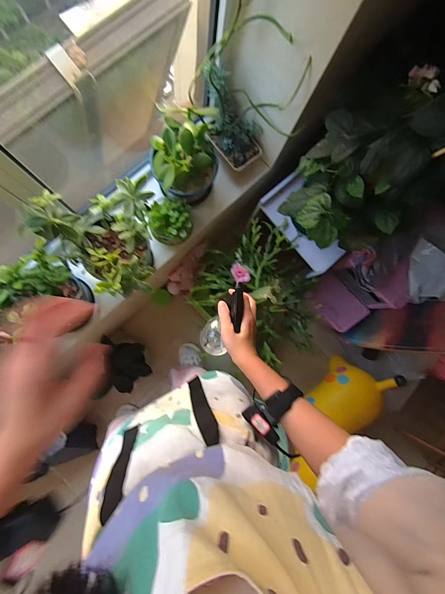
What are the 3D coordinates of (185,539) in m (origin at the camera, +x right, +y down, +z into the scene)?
(-0.023, 0.153, 0.180)

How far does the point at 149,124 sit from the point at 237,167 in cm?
32.6

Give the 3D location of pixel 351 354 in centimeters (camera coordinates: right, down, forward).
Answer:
(59.1, 26.1, 129.8)

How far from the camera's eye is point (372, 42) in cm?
75.8

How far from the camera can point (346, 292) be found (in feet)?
3.888

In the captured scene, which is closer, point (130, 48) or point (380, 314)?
point (130, 48)

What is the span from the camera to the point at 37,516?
0.838ft

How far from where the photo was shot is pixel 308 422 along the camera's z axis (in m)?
0.411

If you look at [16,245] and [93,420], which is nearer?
[16,245]

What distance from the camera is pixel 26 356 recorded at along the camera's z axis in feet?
0.851

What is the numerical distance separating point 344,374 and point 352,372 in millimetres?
34

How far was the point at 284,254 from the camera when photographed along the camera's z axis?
1058 millimetres

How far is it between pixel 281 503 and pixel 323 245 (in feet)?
1.532

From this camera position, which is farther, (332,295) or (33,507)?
(332,295)

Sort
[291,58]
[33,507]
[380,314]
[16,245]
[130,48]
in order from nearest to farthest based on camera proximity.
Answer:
1. [33,507]
2. [291,58]
3. [130,48]
4. [16,245]
5. [380,314]

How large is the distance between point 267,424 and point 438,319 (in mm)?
900

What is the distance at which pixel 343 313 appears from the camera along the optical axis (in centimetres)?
119.0

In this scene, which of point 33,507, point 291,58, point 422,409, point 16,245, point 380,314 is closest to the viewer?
point 33,507

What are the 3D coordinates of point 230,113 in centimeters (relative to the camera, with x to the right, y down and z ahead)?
(2.5, -56.6, 87.6)

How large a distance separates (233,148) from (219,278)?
1.357ft

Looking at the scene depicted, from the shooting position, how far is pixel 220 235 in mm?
1364

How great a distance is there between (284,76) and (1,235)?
901 mm

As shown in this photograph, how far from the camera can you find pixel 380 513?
0.256m
